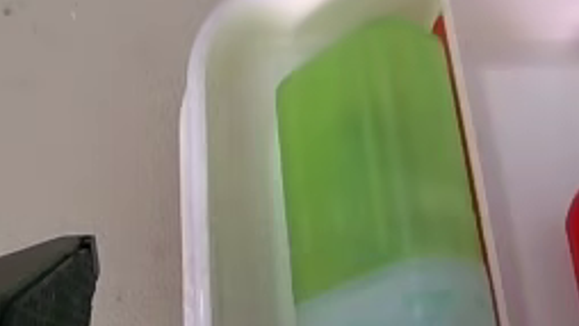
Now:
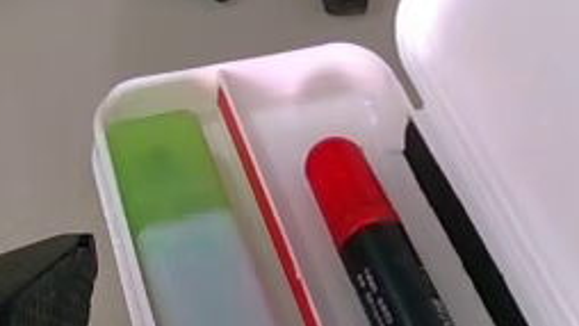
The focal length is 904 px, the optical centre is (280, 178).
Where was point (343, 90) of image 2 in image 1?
out of view
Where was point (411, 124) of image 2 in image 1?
out of view
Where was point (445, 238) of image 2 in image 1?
out of view
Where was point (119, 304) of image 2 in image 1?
out of view
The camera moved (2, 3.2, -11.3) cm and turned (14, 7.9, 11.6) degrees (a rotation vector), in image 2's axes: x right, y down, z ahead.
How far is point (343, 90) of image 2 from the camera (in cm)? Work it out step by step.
Same point in image 1: out of view, so can't triangulate
Depth by eye: about 26.5 cm
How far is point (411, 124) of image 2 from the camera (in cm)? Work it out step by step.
Same point in image 1: out of view, so can't triangulate
Depth by eye: about 24.5 cm
